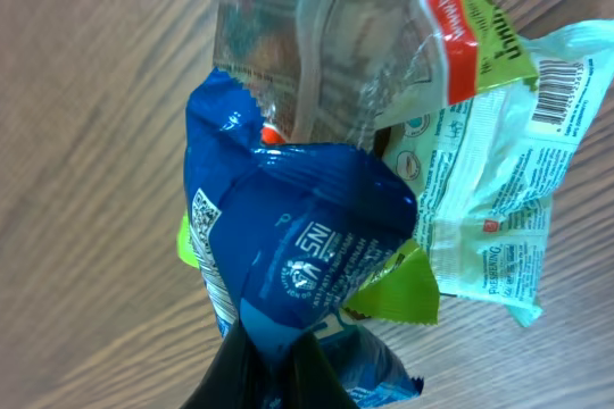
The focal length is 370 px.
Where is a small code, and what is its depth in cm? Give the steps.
Pixel: (561, 74)
Edges: (554, 124), (562, 62)
Apparent size = sqrt((562 - 554)**2 + (124 - 62)**2) = 63 px
Real size ~ 2.2 cm
Distance from the camera = focal length * real size / apparent size = 370 * 2.2 / 63 = 12.9 cm
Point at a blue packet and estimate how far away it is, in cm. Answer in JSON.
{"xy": [303, 208], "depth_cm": 7.8}
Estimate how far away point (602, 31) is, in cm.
13.3
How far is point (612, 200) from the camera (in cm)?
16.6
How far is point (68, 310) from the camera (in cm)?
27.2
